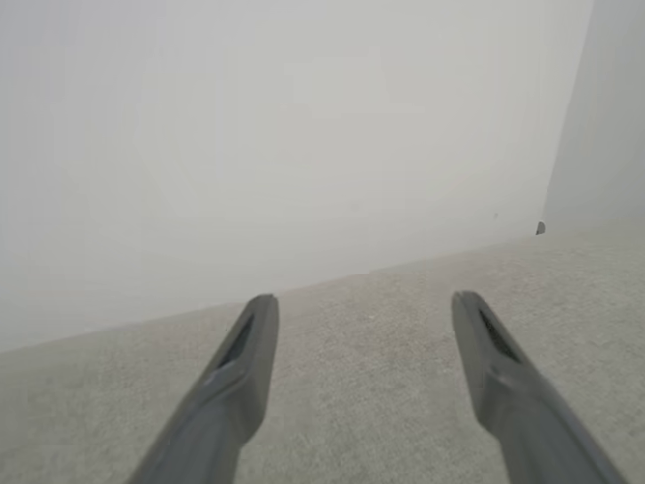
### What's the camera depth reading for the plain white wall at (155,111)?
37.1 cm

### How far away does the point at (292,353) sit from the point where this was shot?
26.9 cm

### Range to the point at (348,380)?
24.1 cm

### How far does the point at (69,125) lie from the point of view of this shot?
35.2 cm

